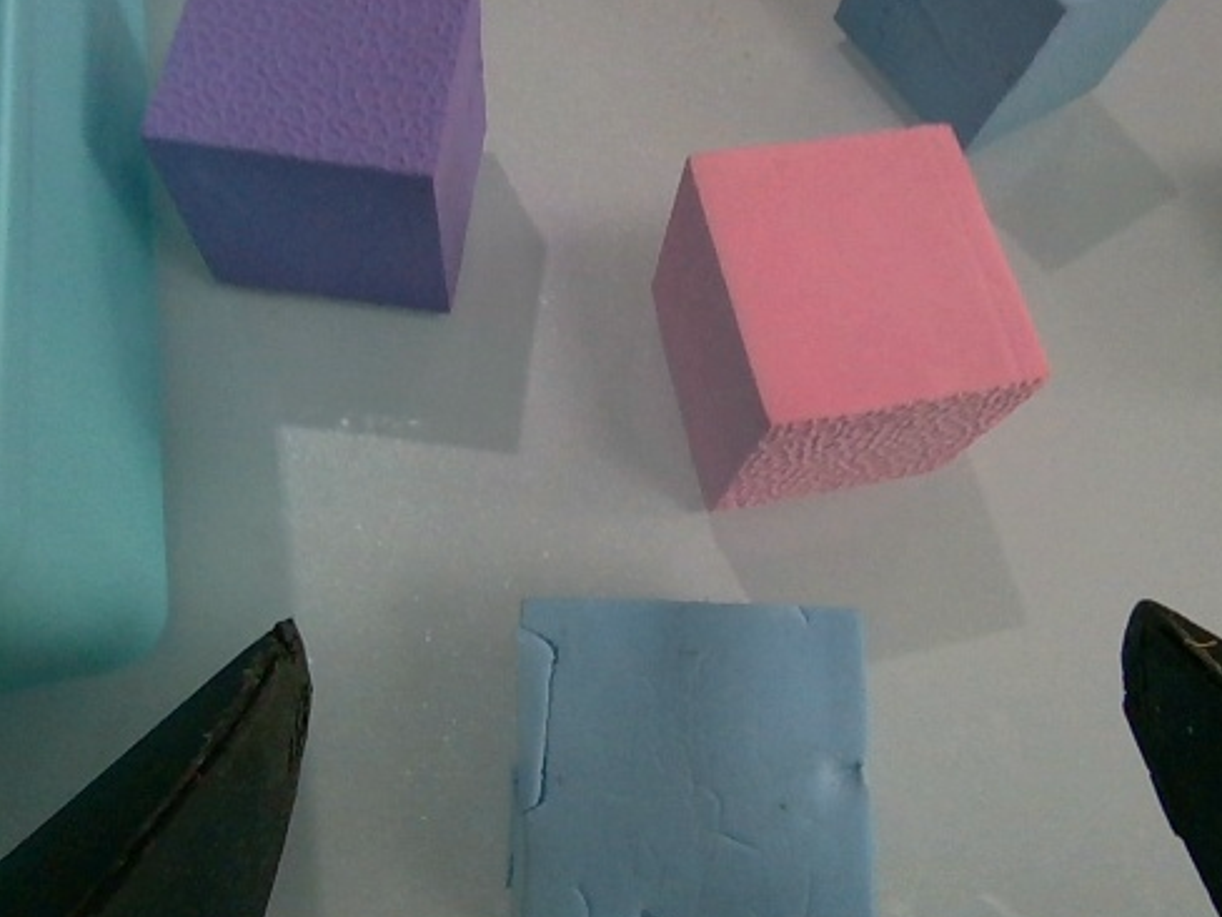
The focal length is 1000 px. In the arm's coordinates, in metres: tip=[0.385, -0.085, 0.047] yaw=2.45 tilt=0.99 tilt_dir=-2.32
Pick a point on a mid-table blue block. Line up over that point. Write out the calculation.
Mid-table blue block: at (689, 770)
Where the gripper would land: (607, 720)
Gap right in the image ≈ 0.013 m
Gap up in the image ≈ -0.008 m
Image right, in the arm's axes = (cos(yaw), sin(yaw)) = (cos(2.45), sin(2.45)) = (-0.770, 0.638)
Image up, in the arm's axes = (-sin(yaw), cos(yaw)) = (-0.638, -0.770)
Move = gap right · image right + gap up · image up = 0.013 · (-0.770, 0.638) + (-0.008) · (-0.638, -0.770) = (-0.005, 0.014) m
New position = tip + move = (0.385, -0.085) + (-0.005, 0.014) = (0.380, -0.071) m
Distance to move = √((-0.005)² + 0.014²) = 0.015 m
Lined up to begin with (within 0.02 m)? 0.015 < 0.02, so yes
